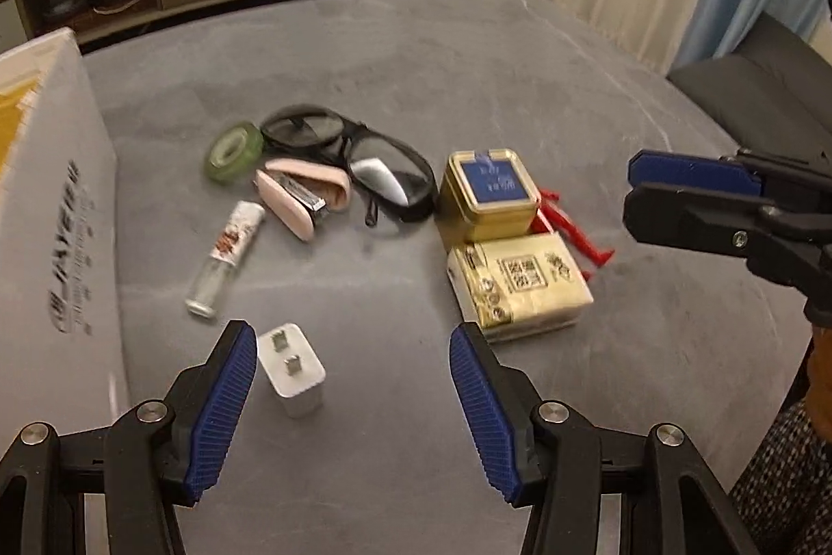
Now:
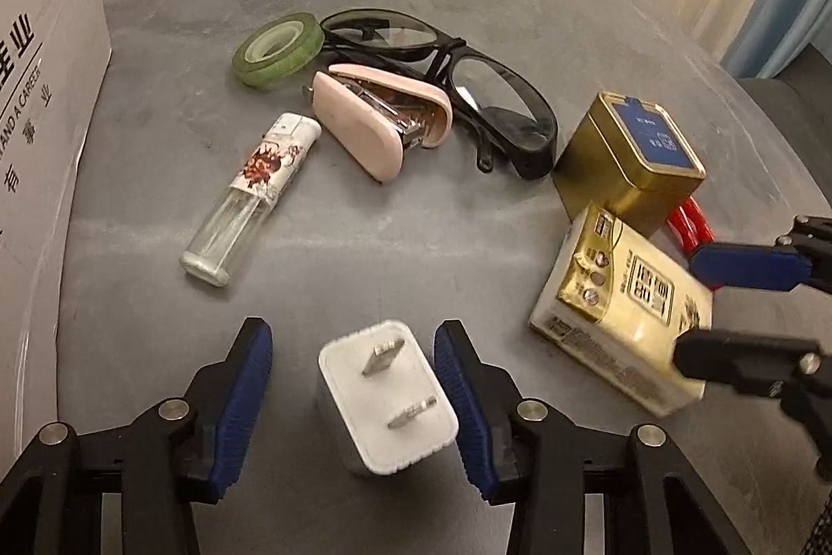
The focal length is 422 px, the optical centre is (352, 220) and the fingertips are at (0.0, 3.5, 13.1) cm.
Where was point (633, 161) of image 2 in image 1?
[468, 207]
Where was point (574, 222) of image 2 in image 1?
[449, 249]
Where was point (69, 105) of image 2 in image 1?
[104, 208]
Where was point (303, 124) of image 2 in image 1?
[252, 208]
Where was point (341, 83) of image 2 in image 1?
[273, 178]
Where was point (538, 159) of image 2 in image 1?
[419, 207]
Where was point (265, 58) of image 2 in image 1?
[224, 161]
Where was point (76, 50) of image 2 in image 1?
[100, 171]
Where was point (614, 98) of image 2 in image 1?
[462, 158]
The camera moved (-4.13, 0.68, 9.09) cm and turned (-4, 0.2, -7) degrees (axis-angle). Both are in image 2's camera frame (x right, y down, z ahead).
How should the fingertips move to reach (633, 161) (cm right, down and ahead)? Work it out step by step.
Same point in image 1: (468, 207)
Lens distortion: too large to triangulate
Estimated depth ≈ 13.1 cm
Right of the camera ≈ 10.5 cm
Down from the camera ≈ -2.2 cm
From the fingertips = (right, down, depth) − fingertips = (10.5, -2.2, 13.1) − (0.0, 3.5, 13.1) = (10.5, -5.7, 0.0) cm
Is that point where the fingertips would close? no
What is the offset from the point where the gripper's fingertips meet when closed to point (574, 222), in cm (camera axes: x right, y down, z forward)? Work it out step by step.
Same point in image 1: (449, 249)
Lens distortion: too large to triangulate
Estimated depth ≈ 15.6 cm
Right of the camera ≈ 9.1 cm
Down from the camera ≈ 0.1 cm
From the fingertips = (right, down, depth) − fingertips = (9.1, 0.1, 15.6) − (0.0, 3.5, 13.1) = (9.1, -3.4, 2.5) cm
Is that point where the fingertips would close? no
